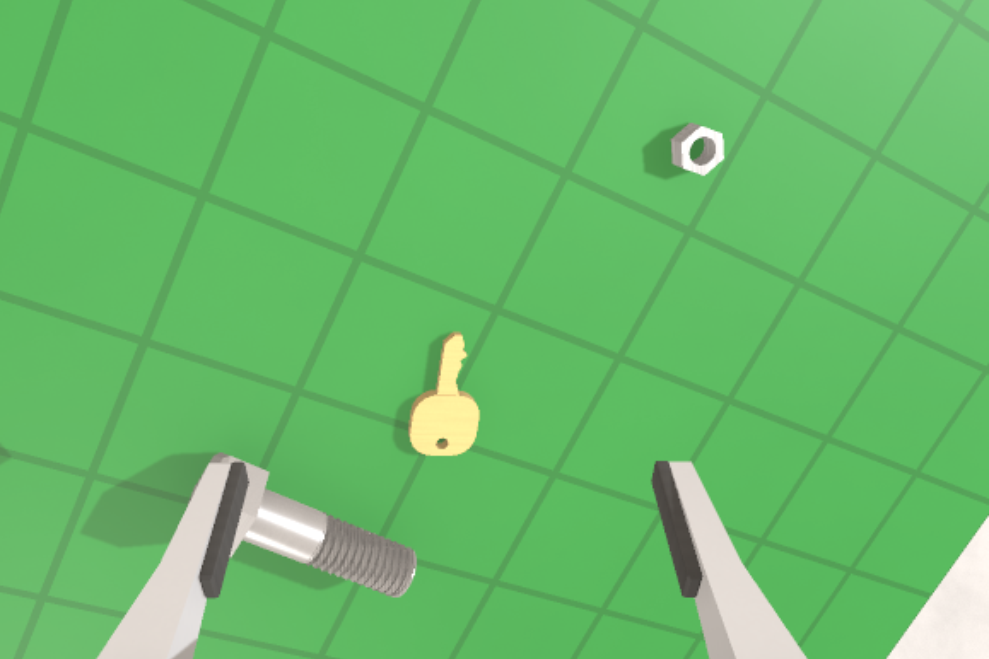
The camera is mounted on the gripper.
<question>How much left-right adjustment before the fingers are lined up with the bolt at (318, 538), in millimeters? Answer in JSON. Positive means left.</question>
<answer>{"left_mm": 38}</answer>
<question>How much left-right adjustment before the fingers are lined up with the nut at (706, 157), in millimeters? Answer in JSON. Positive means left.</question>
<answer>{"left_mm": -76}</answer>
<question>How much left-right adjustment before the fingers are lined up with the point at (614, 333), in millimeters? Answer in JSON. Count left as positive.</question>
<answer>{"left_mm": -53}</answer>
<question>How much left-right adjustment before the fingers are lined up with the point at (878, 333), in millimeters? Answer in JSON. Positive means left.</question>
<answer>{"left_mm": -147}</answer>
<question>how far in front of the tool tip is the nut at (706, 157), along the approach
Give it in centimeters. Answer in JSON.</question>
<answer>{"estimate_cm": 11.5}</answer>
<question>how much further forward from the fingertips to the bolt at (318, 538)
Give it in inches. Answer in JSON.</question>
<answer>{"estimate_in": 2.0}</answer>
